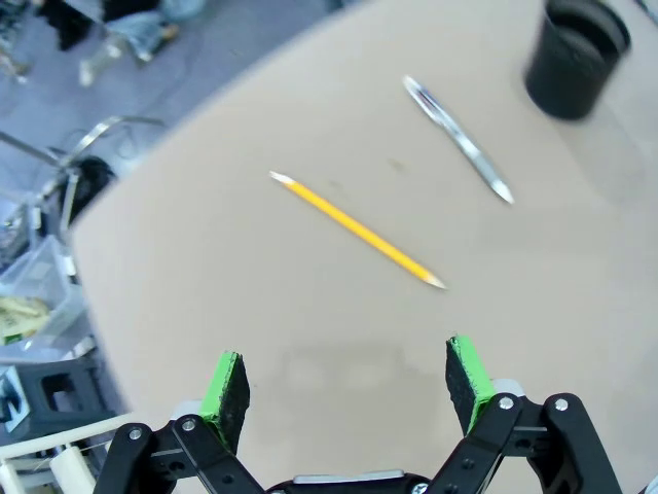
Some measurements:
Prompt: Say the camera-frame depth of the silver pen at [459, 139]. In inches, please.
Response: It's 12.0 inches away.

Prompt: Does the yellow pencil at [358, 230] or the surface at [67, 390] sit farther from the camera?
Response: The surface at [67, 390] sits farther back.

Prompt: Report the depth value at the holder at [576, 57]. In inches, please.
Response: Somewhere near 8.2 inches.

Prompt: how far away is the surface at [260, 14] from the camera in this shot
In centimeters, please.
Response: Estimated at 152.4 centimeters.

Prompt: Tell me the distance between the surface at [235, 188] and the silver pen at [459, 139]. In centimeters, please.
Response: They're about 21.5 centimeters apart.

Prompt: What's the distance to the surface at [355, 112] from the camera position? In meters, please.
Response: It's about 0.338 meters away.

